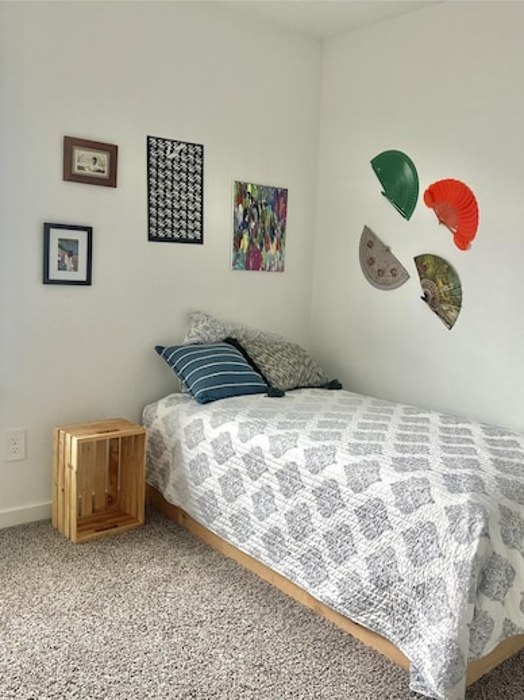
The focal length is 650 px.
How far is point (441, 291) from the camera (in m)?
3.070
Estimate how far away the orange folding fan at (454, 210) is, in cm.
299.5
